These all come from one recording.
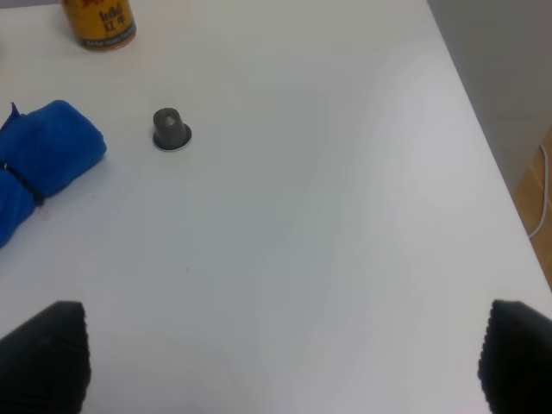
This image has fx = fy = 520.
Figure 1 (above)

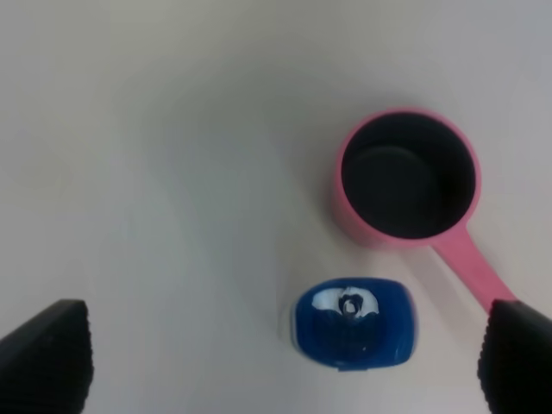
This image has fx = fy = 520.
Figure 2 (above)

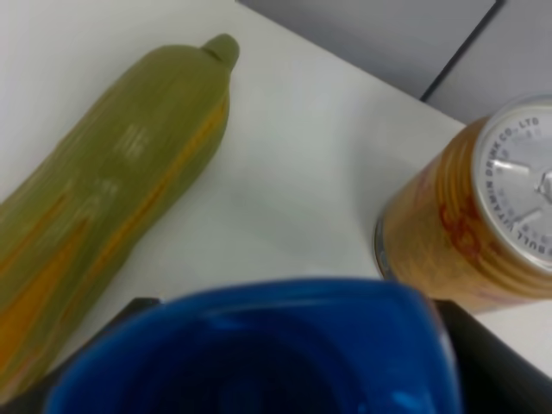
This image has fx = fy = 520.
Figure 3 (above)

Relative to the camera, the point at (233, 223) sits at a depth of 8.8 inches.
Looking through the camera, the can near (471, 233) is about 6.2 inches away.
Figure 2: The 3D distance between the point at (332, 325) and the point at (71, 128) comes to 10.1 inches.
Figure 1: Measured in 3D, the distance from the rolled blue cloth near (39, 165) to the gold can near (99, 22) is 7.4 inches.
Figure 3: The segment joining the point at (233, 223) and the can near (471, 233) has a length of 4.0 inches.
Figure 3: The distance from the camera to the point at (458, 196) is 6.3 inches.
